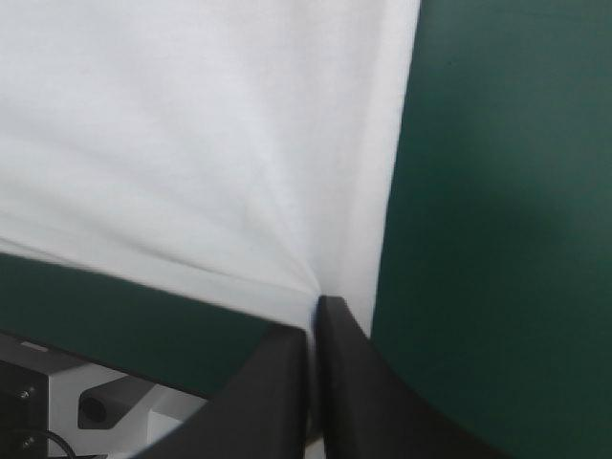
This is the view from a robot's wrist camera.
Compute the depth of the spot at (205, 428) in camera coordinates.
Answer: 6.6 centimeters
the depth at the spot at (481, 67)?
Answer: 14.3 centimeters
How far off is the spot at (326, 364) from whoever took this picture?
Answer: 9.2 centimeters
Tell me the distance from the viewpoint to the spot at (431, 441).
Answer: 6.2 centimeters
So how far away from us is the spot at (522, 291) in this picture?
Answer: 15.5 centimeters
